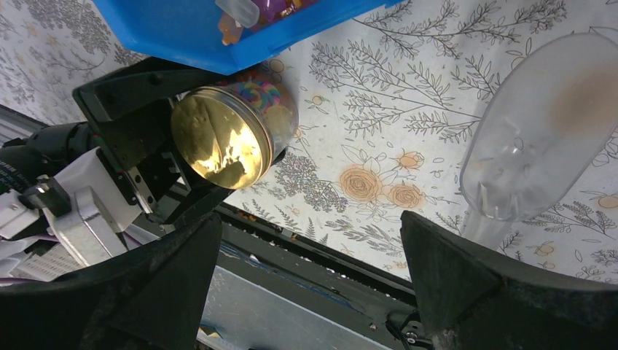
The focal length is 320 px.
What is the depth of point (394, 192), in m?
0.286
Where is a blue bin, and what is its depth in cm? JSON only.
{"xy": [166, 28], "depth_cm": 16.2}
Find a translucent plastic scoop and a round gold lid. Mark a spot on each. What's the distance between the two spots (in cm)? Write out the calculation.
Translucent plastic scoop: pixel (548, 125), depth ≈ 20.3 cm
Round gold lid: pixel (217, 129), depth ≈ 23.1 cm
Difference across the image ≈ 22.3 cm
Depth difference = 23.1 − 20.3 = 2.8 cm
Straight-line distance = √(difference across the image² + depth difference²) = √(22.3² + 2.8²) = 22.5 cm
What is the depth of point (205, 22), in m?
0.182
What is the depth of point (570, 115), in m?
0.195
